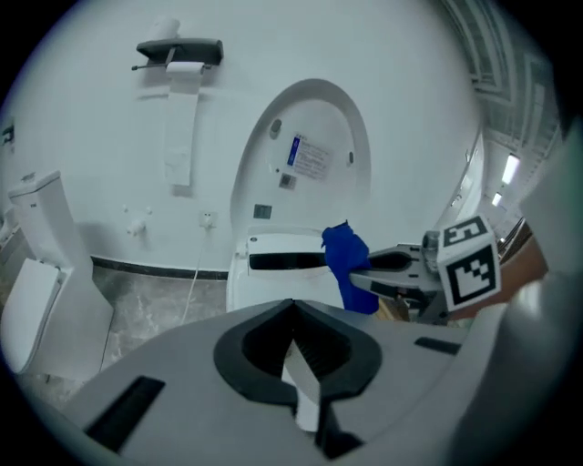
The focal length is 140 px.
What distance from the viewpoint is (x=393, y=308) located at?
2.828 ft

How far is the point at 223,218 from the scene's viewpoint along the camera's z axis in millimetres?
582

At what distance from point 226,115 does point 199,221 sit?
0.45 m

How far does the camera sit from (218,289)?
749 mm

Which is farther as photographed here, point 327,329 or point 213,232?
point 213,232

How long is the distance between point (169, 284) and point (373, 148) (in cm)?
135.1

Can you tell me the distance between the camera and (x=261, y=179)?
13.49 inches

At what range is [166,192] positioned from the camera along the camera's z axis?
43.8 cm

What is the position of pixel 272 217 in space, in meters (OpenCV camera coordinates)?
(-0.054, -0.044, 0.403)

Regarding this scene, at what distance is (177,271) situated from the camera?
0.67m

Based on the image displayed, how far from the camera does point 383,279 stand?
0.15m

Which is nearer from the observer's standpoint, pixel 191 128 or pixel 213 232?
pixel 191 128

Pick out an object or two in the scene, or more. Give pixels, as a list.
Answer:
- paper holder [179, 50]

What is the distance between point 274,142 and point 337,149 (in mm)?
206

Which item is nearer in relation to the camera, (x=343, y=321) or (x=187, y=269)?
(x=343, y=321)

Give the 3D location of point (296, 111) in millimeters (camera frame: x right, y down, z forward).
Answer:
(15, -324, 296)

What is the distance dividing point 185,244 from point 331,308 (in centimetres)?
75.7

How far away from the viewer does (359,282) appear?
179 millimetres
